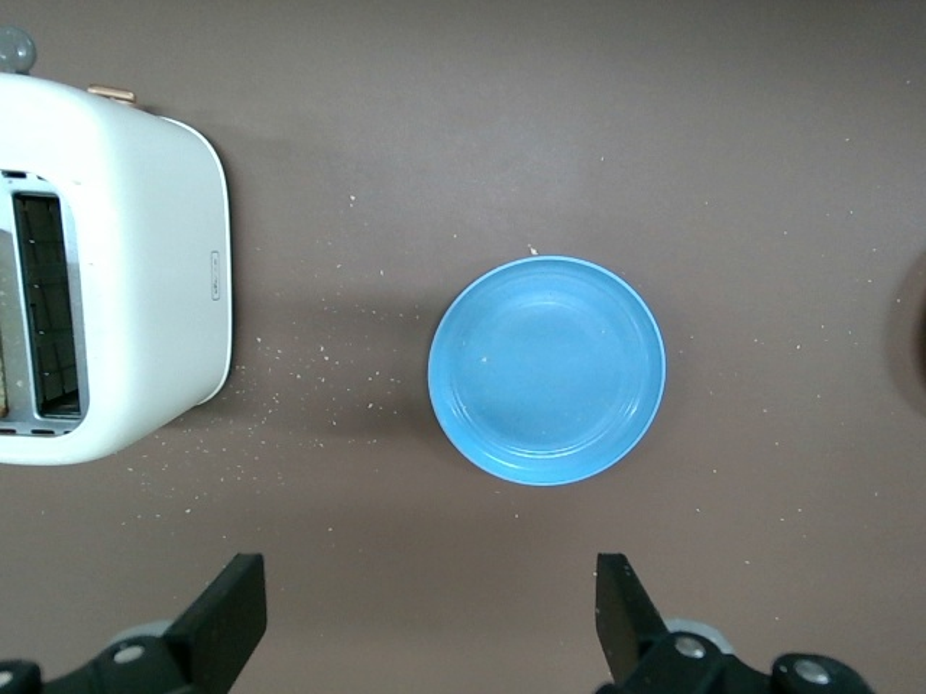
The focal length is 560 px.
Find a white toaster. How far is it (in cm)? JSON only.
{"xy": [138, 282], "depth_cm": 32.6}
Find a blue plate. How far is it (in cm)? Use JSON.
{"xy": [546, 369], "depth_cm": 48.6}
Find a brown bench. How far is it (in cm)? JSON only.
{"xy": [578, 116], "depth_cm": 45.0}
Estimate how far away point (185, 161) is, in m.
0.383
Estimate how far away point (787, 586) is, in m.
0.549
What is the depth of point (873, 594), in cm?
55.3
